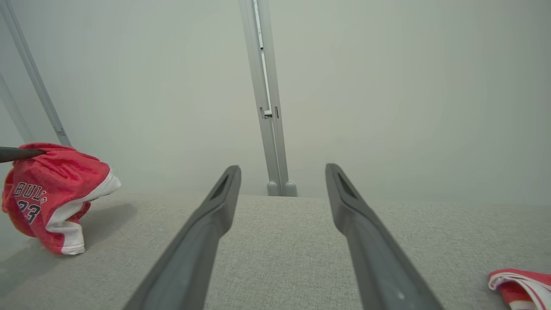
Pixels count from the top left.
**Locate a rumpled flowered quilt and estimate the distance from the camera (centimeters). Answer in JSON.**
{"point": null, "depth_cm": null}

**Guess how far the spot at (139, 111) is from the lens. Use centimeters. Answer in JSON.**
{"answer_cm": 81.3}

